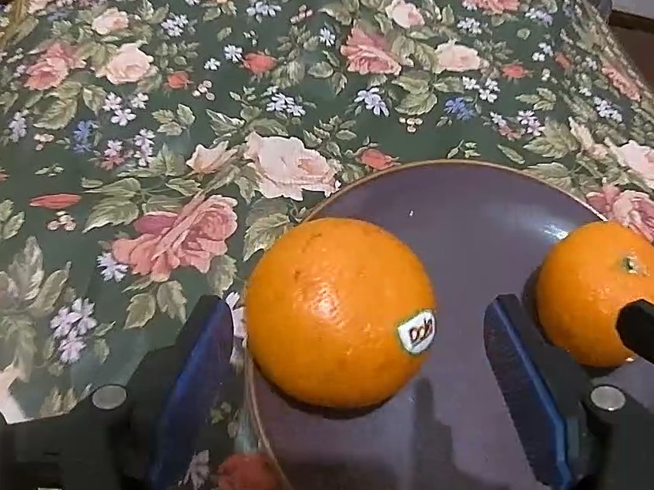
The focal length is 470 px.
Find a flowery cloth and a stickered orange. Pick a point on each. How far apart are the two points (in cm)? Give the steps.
Flowery cloth: pixel (242, 52), depth ≈ 33.4 cm
Stickered orange: pixel (340, 306), depth ≈ 14.1 cm
Offset across the image ≈ 15.6 cm
Depth offset = 33.4 - 14.1 = 19.3 cm
Total distance = √(offset across the image² + depth offset²) = √(15.6² + 19.3²) = 24.8 cm
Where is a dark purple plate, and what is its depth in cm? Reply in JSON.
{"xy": [426, 483], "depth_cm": 15.2}
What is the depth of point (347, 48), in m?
0.352
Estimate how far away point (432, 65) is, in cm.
36.1
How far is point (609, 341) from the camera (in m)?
0.165
